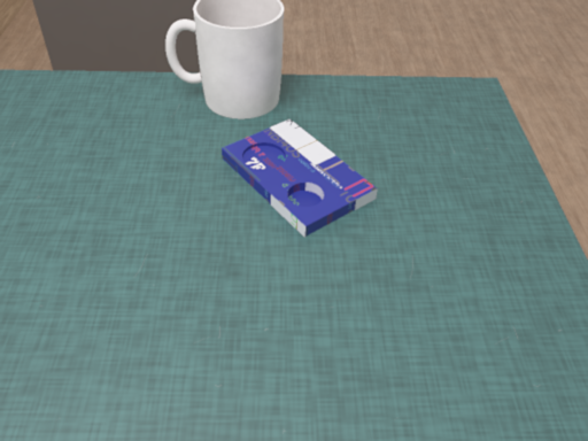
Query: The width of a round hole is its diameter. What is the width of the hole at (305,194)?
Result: About 1.3 inches
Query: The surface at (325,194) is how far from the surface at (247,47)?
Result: About 6.7 inches
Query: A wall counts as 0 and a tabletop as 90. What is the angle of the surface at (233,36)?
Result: About 0 degrees
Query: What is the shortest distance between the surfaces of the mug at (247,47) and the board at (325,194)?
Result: About 1.5 inches
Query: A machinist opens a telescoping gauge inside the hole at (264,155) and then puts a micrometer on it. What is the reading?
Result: About 1.7 inches
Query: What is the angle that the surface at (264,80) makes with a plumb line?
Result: About 2 degrees
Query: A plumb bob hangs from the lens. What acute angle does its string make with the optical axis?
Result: About 45 degrees
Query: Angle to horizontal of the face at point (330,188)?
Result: About 1 degree
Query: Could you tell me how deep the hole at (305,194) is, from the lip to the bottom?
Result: About 0.4 inches
